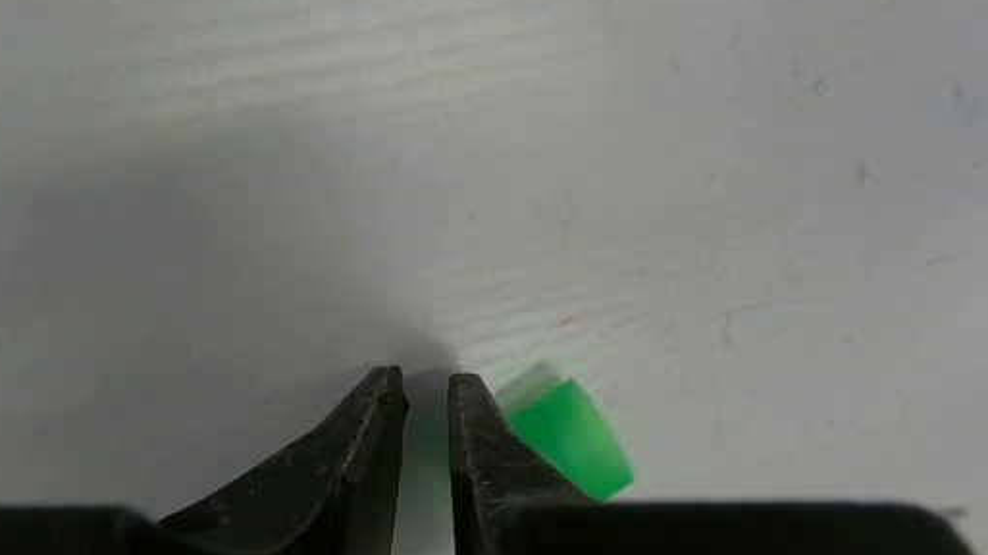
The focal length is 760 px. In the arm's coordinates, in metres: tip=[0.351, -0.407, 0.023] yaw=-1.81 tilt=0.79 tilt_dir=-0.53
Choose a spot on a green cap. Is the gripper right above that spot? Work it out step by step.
Green cap: at (561, 422)
Spot straight below the gripper: (419, 386)
Offset right in the image ~ 0.029 m
Offset up in the image ~ -0.008 m
Image right, in the arm's axes = (cos(yaw), sin(yaw)) = (cos(-1.81), sin(-1.81)) = (-0.237, -0.972)
Image up, in the arm's axes = (-sin(yaw), cos(yaw)) = (0.972, -0.237)
Move = offset right * image right + offset up * image up = 0.029 * (-0.237, -0.972) + (-0.008) * (0.972, -0.237) = (-0.015, -0.026) m
Target = tip + move = (0.351, -0.407) + (-0.015, -0.026) = (0.336, -0.433) m
Length of the move = sqrt((-0.015)**2 + (-0.026)**2) = 0.030 m
Lined up (within 0.02 m)? 0.030 >= 0.02, so no
